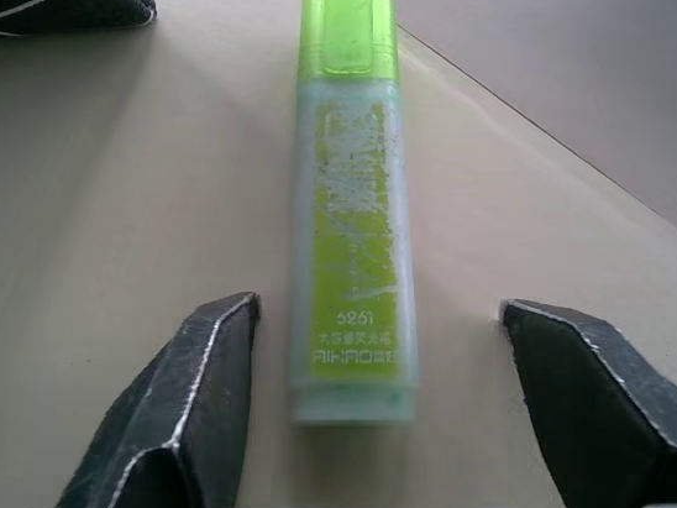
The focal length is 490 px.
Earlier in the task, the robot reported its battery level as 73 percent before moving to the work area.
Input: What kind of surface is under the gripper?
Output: It is a plain, smooth, pale beige surface.
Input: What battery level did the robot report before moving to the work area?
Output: The robot reported a battery level of 73 percent.
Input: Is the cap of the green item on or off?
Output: The cap is on
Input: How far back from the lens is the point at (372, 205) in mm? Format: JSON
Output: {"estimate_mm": 99}
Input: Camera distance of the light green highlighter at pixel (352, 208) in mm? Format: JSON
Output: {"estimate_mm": 99}
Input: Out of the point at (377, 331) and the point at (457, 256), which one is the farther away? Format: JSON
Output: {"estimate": "point at (457, 256)"}
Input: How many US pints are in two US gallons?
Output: There are 16 US pints in two US gallons.
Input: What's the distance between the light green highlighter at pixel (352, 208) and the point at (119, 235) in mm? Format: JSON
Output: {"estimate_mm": 58}
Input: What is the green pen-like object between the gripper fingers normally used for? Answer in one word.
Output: Highlighting
